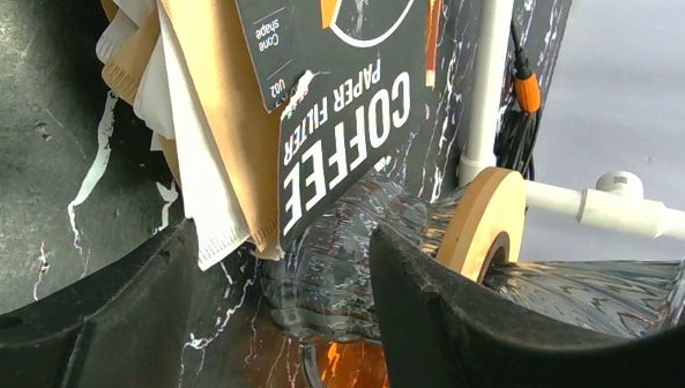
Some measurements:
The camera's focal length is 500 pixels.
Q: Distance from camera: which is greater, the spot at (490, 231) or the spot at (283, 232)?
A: The spot at (490, 231).
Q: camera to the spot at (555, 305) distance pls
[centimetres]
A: Roughly 22.2 cm.
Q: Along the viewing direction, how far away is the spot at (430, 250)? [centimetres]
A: 22.6 cm, roughly.
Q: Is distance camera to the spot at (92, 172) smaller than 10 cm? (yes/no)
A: No
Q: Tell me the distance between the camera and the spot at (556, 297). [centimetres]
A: Its depth is about 22.4 cm.
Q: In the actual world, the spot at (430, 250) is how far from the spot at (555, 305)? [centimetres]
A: Just about 5.5 cm.
